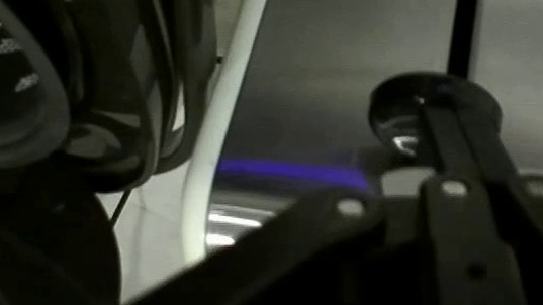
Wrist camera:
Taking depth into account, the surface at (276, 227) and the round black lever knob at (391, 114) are 8 centimeters apart.
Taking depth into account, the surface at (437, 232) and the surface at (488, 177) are 3 centimeters apart.
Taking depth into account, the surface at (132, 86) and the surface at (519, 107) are 11 centimeters apart.
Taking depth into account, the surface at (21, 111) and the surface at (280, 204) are 9 centimeters apart.
